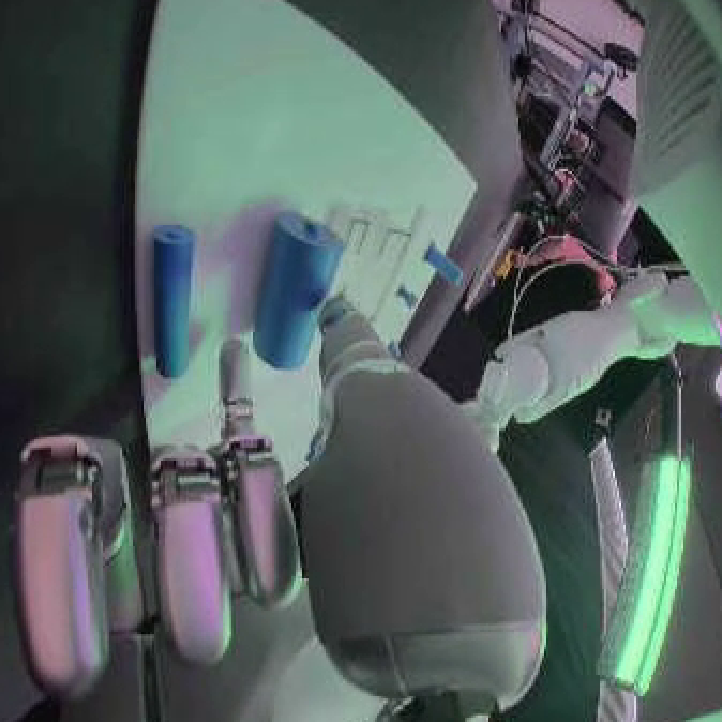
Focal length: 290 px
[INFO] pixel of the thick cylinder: (296,290)
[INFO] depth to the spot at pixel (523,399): 42.1 cm
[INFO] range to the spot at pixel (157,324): 9.6 cm
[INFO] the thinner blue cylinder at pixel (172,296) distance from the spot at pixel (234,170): 4.7 cm
